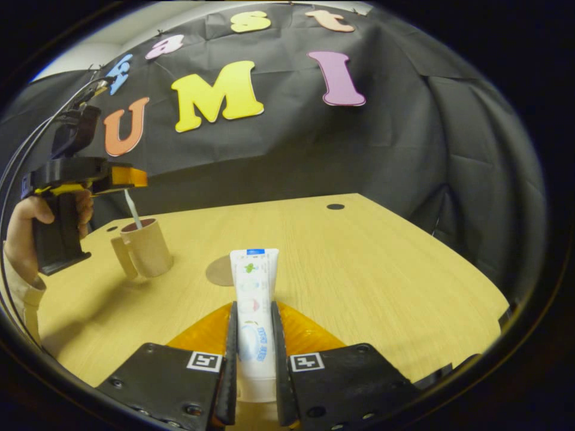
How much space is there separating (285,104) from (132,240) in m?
0.643

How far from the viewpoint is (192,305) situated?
21.3 cm

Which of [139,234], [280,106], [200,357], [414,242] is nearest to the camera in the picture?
[200,357]

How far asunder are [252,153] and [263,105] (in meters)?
0.211

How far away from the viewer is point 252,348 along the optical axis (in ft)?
0.304

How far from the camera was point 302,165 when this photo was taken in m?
0.649

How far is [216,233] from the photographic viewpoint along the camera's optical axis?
0.458 m

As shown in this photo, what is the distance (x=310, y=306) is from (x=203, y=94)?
0.825 m

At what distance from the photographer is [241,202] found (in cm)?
69.3

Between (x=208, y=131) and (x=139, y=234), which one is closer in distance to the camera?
(x=139, y=234)

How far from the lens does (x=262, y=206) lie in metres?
0.652

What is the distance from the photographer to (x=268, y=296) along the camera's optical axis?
0.442ft

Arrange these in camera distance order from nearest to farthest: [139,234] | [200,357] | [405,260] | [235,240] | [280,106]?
[200,357] → [139,234] → [405,260] → [235,240] → [280,106]

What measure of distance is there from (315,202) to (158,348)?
0.612m

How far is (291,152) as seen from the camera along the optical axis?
2.061 ft

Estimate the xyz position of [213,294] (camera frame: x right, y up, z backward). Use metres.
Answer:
(-0.103, -0.130, -0.239)

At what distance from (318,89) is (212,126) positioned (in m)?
0.417

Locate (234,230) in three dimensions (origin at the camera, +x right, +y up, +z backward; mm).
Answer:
(-131, -43, -463)

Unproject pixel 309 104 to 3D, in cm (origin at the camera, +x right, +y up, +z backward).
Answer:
(9.3, 43.2, -55.6)

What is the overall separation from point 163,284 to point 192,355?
261mm

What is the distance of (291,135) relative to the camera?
1.980 ft
